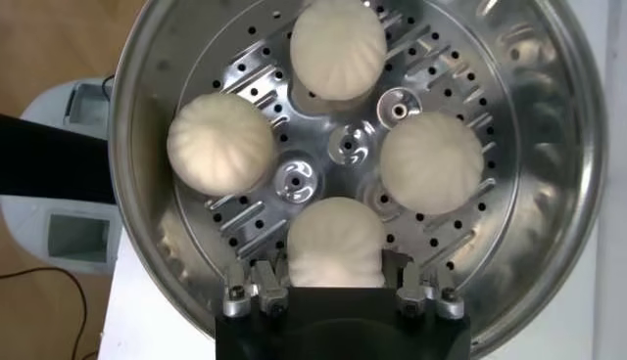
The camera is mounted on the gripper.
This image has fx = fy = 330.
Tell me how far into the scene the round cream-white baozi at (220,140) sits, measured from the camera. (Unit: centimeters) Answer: Around 21.5 centimeters.
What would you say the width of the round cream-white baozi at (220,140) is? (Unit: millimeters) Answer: roughly 70 millimeters
